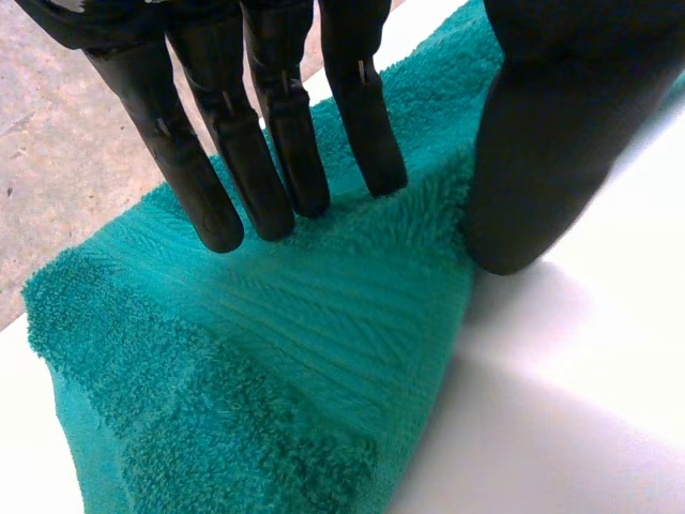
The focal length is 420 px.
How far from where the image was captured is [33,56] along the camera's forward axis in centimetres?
42.3

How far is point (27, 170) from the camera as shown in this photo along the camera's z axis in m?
0.431

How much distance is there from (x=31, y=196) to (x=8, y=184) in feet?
0.071

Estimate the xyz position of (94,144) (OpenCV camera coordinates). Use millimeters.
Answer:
(-278, -130, 465)

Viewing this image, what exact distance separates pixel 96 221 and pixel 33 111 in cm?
12.4

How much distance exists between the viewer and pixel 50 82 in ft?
1.423

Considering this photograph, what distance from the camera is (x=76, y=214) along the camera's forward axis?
46.3 cm

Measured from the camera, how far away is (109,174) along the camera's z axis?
47.7 cm

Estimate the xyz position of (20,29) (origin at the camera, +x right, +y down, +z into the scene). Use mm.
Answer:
(-321, -230, 415)

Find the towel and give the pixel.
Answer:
(278, 354)

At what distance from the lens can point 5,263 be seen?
0.431 meters

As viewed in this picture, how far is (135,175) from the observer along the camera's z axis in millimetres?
494

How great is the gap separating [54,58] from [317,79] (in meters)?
0.296

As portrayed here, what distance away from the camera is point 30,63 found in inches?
16.63
